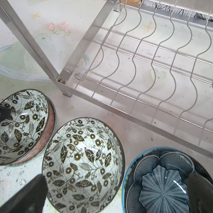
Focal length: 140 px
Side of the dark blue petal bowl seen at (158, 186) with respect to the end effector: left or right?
right

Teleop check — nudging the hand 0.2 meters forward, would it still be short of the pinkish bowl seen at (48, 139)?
Nope.

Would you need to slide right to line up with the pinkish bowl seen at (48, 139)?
Nope.

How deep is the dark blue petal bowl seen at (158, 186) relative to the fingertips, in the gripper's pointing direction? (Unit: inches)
3.1

